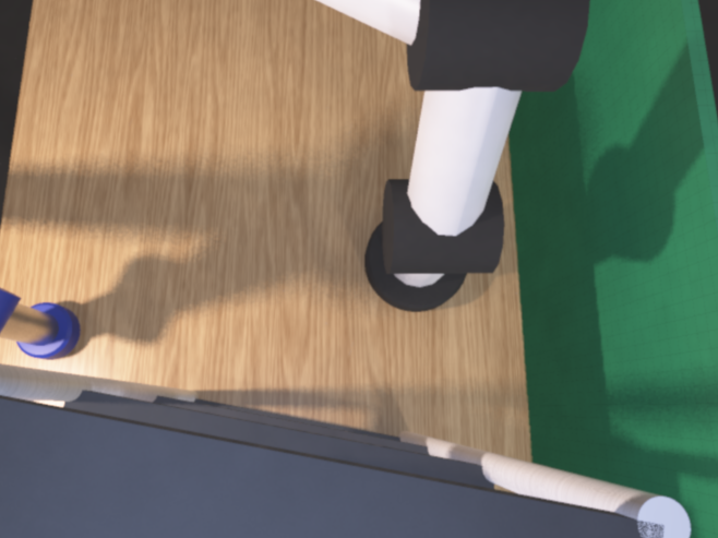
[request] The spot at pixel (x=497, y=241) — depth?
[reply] From where the picture was taken, the spot at pixel (x=497, y=241) is about 23.9 inches away.
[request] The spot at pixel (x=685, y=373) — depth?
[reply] From where the picture was taken, the spot at pixel (x=685, y=373) is about 27.5 inches away.
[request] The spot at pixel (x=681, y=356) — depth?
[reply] From where the picture was taken, the spot at pixel (x=681, y=356) is about 27.9 inches away.
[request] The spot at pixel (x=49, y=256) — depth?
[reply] From where the picture was taken, the spot at pixel (x=49, y=256) is about 30.6 inches away.
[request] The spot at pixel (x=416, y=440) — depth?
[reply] From where the picture was taken, the spot at pixel (x=416, y=440) is about 24.9 inches away.
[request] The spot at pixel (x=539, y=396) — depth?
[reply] From where the picture was taken, the spot at pixel (x=539, y=396) is about 45.0 inches away.
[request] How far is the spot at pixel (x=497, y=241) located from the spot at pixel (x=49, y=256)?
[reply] From the spot at pixel (x=497, y=241) to the spot at pixel (x=49, y=256) it is 22.5 inches.
